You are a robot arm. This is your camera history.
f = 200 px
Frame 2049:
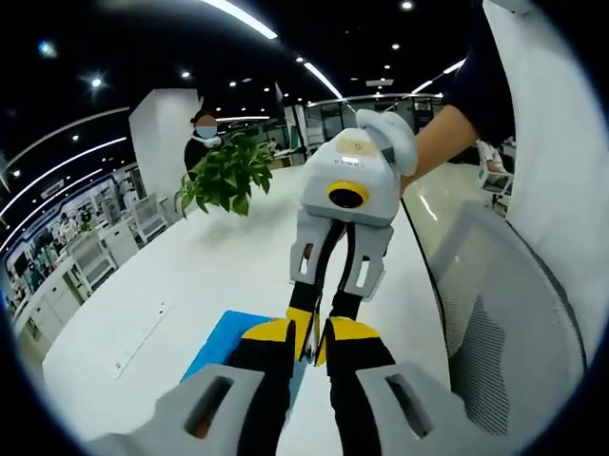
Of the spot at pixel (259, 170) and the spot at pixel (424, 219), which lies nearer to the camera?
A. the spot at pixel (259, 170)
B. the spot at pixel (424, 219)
A
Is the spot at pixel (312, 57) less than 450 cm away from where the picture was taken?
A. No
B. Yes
B
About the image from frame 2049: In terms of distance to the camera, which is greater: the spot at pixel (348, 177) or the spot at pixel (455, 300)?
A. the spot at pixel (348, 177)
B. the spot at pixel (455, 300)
B
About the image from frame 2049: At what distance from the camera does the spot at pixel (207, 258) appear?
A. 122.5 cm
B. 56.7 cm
B
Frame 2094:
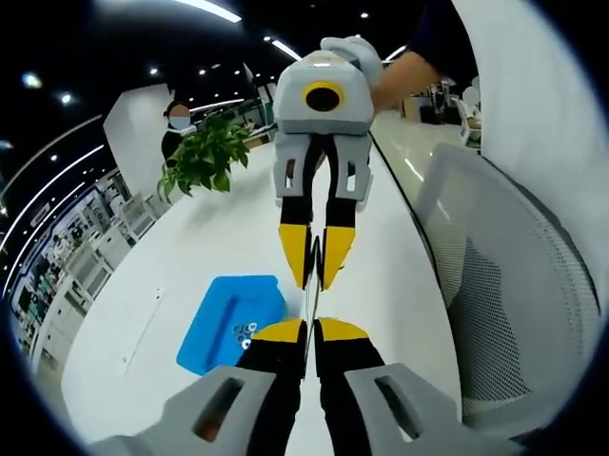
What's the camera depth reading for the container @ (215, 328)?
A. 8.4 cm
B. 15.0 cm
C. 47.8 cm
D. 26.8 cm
D
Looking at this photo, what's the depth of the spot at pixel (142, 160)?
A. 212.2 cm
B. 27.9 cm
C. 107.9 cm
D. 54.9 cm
A
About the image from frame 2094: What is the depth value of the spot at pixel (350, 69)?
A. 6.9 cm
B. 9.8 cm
B
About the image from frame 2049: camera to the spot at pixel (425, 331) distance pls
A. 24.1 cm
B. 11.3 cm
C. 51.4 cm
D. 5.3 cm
A
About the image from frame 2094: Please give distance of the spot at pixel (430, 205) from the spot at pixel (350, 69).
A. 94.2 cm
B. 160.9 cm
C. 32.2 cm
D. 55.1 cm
C
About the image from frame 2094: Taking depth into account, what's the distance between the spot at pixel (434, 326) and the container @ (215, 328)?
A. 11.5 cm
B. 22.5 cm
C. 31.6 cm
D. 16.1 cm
C
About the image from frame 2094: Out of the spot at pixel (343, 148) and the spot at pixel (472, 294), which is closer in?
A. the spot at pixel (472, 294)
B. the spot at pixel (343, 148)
B
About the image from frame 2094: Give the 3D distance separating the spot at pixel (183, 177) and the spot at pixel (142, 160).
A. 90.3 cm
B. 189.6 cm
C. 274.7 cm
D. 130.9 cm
C
